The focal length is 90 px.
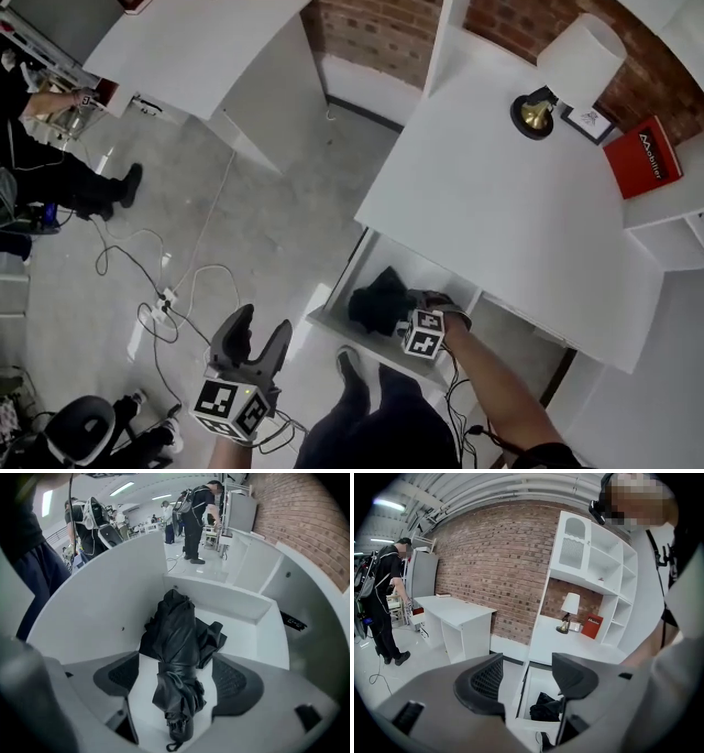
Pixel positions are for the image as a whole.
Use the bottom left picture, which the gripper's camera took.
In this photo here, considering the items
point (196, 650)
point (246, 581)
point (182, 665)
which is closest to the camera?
point (182, 665)

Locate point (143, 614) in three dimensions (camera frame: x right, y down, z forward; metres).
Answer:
(-0.073, 0.004, 0.192)

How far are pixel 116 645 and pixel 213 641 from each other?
0.20 m

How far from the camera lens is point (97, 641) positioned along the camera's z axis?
0.335ft

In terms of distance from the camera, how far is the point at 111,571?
0.10 metres

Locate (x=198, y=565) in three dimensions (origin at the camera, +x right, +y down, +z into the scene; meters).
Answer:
(0.453, -0.894, 1.449)

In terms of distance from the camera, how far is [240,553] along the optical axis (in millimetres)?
637

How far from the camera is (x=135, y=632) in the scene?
0.18 metres

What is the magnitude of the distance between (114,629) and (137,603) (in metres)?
0.07

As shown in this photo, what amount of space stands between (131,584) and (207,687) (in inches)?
9.96

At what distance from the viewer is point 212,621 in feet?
0.72

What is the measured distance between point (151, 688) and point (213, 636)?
0.18 metres

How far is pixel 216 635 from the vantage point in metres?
0.17

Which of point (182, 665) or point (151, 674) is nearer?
point (182, 665)

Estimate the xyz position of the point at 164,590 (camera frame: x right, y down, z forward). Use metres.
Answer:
(-0.031, -0.065, 0.244)

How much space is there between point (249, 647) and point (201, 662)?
13.4 centimetres

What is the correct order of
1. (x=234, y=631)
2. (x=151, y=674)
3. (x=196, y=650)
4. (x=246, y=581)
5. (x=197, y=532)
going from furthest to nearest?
(x=197, y=532) > (x=246, y=581) > (x=234, y=631) > (x=151, y=674) > (x=196, y=650)

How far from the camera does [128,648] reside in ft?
0.56

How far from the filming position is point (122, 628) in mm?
146

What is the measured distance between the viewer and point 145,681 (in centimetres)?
16.0

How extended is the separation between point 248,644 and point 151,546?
1.053 feet

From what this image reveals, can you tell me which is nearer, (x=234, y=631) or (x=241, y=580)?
(x=234, y=631)

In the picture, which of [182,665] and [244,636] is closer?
[182,665]
